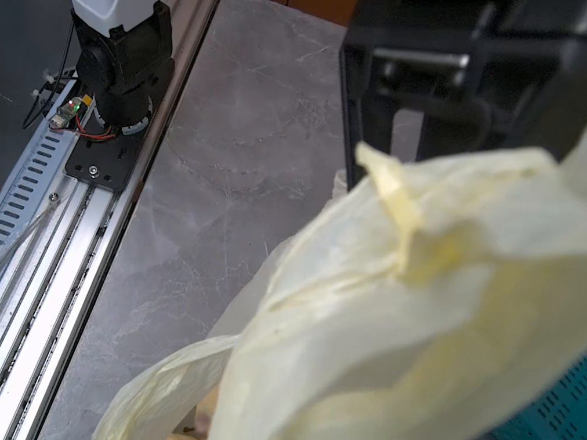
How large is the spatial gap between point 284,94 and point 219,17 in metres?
0.152

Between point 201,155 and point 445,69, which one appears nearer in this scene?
point 445,69

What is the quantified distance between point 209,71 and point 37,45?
0.227 meters

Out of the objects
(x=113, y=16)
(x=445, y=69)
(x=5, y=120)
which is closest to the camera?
(x=445, y=69)

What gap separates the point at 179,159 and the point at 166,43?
5.00 inches

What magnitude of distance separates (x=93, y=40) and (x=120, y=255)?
196 millimetres

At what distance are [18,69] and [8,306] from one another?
11.38 inches

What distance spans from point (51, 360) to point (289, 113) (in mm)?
404

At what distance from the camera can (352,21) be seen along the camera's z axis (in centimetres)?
13.5

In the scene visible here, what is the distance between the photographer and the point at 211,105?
51.8cm

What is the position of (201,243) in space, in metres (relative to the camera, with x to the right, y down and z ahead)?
(-0.106, 0.025, 0.433)

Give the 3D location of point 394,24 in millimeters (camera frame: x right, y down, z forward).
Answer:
(26, -50, 124)

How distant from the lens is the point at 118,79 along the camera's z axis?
367mm

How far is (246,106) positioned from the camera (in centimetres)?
53.3

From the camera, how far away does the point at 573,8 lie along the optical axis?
0.090 meters

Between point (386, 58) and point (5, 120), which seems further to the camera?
point (5, 120)

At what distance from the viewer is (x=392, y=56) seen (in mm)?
123

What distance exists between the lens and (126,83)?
1.209 feet

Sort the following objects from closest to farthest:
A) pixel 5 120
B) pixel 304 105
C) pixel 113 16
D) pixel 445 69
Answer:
pixel 445 69, pixel 113 16, pixel 5 120, pixel 304 105

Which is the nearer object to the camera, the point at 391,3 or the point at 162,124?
the point at 391,3

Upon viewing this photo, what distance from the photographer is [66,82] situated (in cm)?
46.8

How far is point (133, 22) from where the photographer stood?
34.0cm

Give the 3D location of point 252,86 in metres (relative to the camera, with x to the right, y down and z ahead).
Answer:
(-0.062, -0.168, 0.551)
